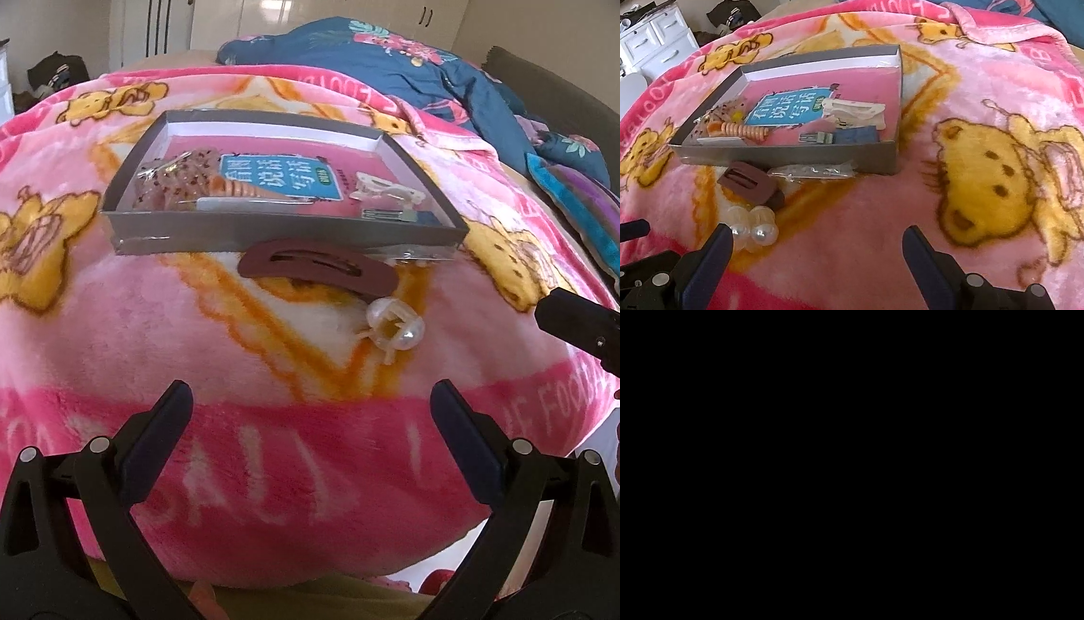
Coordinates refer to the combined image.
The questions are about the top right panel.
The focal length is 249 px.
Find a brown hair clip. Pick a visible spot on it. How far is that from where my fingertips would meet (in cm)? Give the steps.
Where the fingertips would meet: pixel (820, 231), depth: about 12.9 cm
Brown hair clip: pixel (751, 187), depth: about 23.2 cm
Ahead = object depth - fingertip depth = 23.2 - 12.9 = 10.3 cm
Right of the fingertips: about -6.5 cm
Down from the fingertips: about -1.4 cm
Total distance = sqrt(ahead^2 + right^2 + down^2) = sqrt(10.3^2 + (-6.5)^2 + (-1.4)^2) = 12.3 cm
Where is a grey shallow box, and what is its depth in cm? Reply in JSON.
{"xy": [787, 156], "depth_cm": 24.3}
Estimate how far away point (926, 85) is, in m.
0.306
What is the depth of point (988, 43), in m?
0.343
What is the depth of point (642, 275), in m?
0.117
